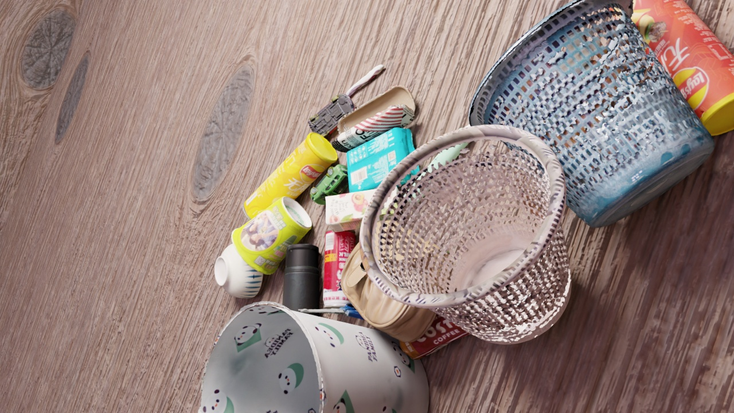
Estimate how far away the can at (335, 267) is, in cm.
89.7
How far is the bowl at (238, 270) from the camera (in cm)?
105.1
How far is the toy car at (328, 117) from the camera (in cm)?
101.1
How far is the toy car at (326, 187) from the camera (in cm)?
96.5
